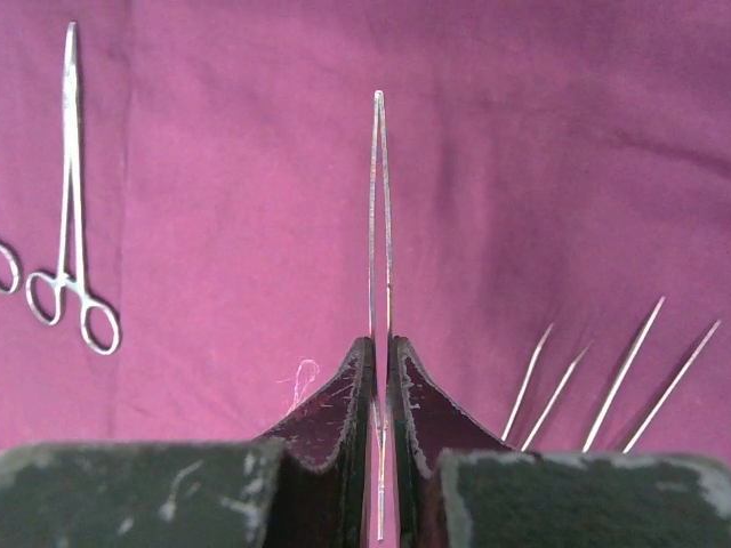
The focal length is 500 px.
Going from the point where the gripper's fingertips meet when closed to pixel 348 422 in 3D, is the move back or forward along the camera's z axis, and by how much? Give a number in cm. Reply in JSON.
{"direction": "back", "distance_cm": 6.6}

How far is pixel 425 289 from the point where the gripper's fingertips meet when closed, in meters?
0.044

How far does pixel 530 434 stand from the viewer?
0.182 m

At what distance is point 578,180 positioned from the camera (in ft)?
0.500

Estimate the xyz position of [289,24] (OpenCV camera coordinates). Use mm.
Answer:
(-27, -90, 180)

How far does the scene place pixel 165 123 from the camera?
218mm

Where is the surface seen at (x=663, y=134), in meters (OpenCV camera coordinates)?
(0.087, -0.041, 0.139)

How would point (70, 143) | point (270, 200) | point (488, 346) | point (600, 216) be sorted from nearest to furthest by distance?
point (600, 216) < point (488, 346) < point (270, 200) < point (70, 143)

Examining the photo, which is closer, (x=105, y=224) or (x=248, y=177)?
(x=248, y=177)

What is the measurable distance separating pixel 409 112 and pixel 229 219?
9.3 centimetres

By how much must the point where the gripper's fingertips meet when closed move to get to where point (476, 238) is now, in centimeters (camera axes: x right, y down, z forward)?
(3.3, -3.4, 2.3)

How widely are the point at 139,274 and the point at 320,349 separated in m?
0.103

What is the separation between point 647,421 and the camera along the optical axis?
16.2 centimetres

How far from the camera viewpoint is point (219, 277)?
228 mm

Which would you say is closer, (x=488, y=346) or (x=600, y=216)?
(x=600, y=216)

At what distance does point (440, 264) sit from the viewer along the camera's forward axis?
7.10 inches

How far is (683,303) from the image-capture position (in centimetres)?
14.8

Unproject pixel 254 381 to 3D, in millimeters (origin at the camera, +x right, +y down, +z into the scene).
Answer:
(-52, 51, 236)

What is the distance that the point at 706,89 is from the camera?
0.131m

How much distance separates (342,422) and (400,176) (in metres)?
0.114

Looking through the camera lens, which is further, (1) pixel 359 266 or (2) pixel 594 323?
(1) pixel 359 266

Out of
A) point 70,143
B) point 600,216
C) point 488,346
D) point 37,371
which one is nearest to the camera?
point 600,216

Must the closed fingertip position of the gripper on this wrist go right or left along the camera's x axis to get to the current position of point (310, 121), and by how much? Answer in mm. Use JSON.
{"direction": "left", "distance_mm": 27}

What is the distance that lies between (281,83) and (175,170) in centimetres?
6.7

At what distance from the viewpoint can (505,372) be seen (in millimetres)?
180

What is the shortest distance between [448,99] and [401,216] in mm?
44

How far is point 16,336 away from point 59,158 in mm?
126
